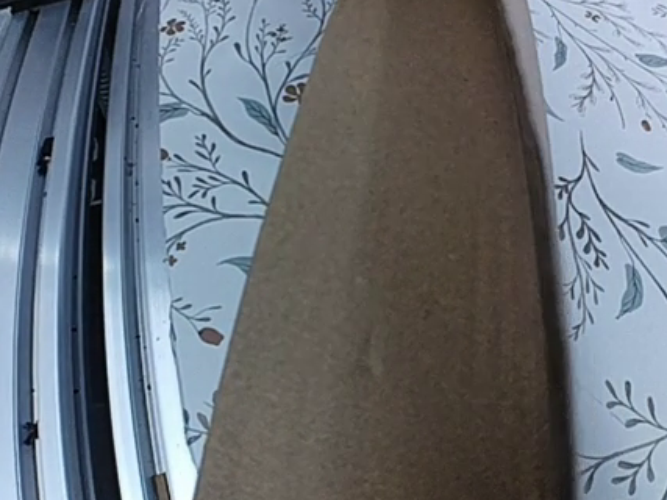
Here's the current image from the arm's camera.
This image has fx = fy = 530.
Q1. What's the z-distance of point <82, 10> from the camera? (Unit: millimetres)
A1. 277 millimetres

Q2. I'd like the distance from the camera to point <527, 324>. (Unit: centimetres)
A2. 7.7 centimetres

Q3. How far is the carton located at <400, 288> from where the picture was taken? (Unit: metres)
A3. 0.081 metres

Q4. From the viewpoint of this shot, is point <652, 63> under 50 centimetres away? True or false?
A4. true

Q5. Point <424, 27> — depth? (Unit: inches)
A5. 4.7 inches

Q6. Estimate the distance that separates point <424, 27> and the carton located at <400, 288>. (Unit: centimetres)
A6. 7.1 centimetres

